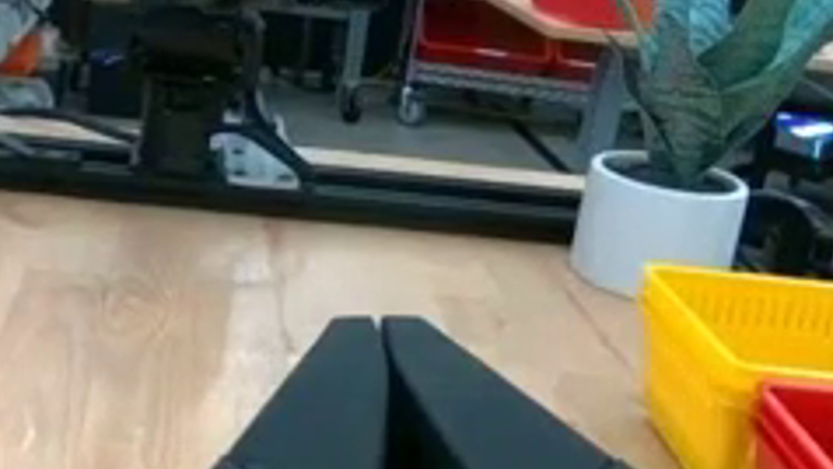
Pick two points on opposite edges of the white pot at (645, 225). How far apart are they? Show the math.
True span ≈ 9.2 cm
Edge pixels: (578, 211), (732, 247)
Span in the image = √((732 - 578)² + (247 - 211)²) = 158 px
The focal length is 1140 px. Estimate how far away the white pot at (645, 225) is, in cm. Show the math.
Distance = focal length × true span / span in the image = 1140 × 9.2 / 158 = 66.4 cm
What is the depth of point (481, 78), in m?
4.443
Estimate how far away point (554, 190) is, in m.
0.834
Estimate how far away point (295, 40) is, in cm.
460.3
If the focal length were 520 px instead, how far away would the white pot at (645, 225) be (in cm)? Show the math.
Distance = focal length × true span / span in the image = 520 × 9.2 / 158 = 30.3 cm
